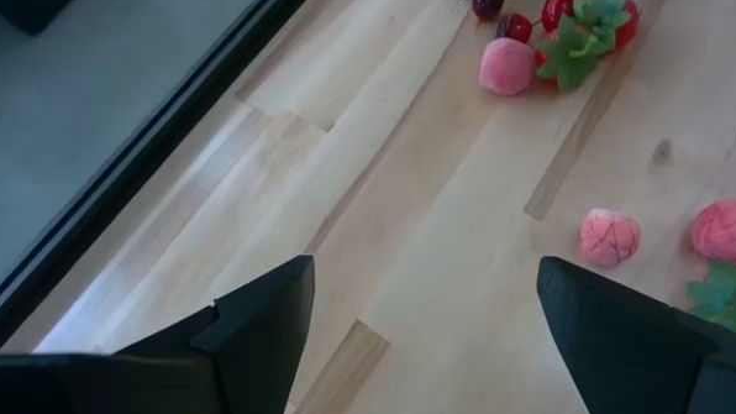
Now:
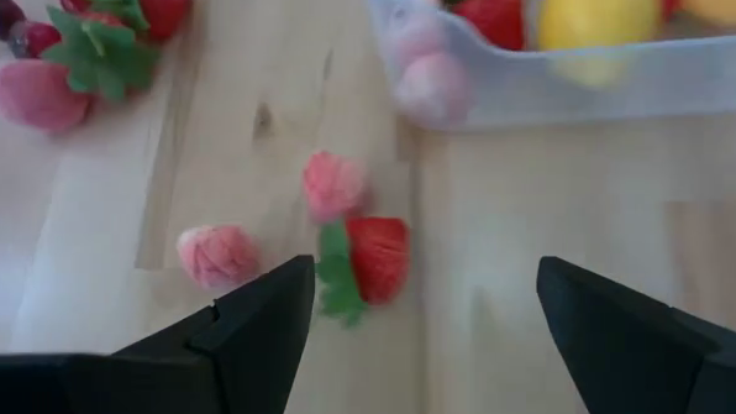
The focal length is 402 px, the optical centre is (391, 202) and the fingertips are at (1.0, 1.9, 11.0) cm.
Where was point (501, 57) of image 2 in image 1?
out of view
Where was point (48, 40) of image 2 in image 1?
[526, 30]
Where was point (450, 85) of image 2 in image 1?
out of view
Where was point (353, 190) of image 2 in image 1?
out of view
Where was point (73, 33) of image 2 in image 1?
[565, 36]
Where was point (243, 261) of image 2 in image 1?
[635, 251]
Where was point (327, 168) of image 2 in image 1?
out of view
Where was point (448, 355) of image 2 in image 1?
out of view
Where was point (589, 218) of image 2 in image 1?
out of view
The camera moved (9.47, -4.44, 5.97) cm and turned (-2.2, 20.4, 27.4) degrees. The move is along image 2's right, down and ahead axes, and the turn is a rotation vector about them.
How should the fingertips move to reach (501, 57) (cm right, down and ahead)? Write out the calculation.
Match in image 1: out of view, so can't triangulate
Depth ~ 16.1 cm
Right of the camera = (x - centre x) * depth / focal length = (501 - 391) * 16.1 / 402 = 4.4 cm
Down from the camera = (y - centre y) * depth / focal length = (57 - 202) * 16.1 / 402 = -5.8 cm
From the fingertips = (right, down, depth) - fingertips = (4.4, -5.8, 16.1) - (1.0, 1.9, 11.0) = (3.4, -7.7, 5.1) cm
Would the fingertips close on that exact spot? no
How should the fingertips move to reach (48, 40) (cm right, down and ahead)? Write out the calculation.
Match in image 1: (526, 30)
Lens distortion: small
Without the rotation = (526, 30) rotated by (2.2, -20.4, -27.4) degrees = (288, 6)
Parallax in x = 288 - 48 = 240 px
Pixels from centre = 288 - 391 = -103 px
Depth = (focal length * move right - pixels from centre * move ahead) / parallax = (402 * 9.47 - (-103) * 5.97) / 240 = (3806.94 - (-614.91)) / 240 = 4421.85 / 240 = 18.4 cm
Right of the camera ~ -15.9 cm
Down from the camera ~ -7.6 cm
From the fingertips = (right, down, depth) - fingertips = (-15.9, -7.6, 18.4) - (1.0, 1.9, 11.0) = (-16.9, -9.5, 7.4) cm
Would the fingertips close on that exact spot? no
